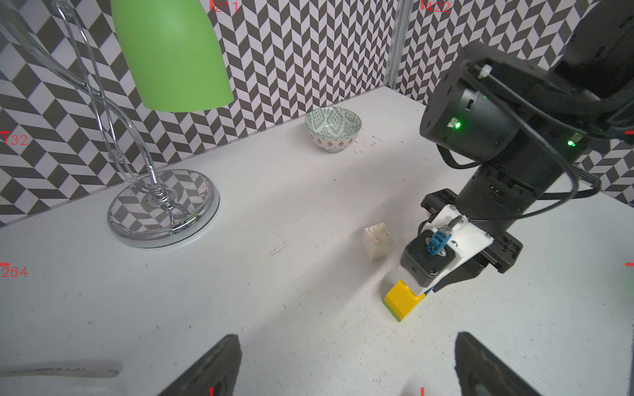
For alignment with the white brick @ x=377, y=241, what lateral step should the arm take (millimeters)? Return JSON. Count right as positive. {"right_mm": 59}
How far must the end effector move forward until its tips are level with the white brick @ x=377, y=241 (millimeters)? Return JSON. {"result_mm": 187}
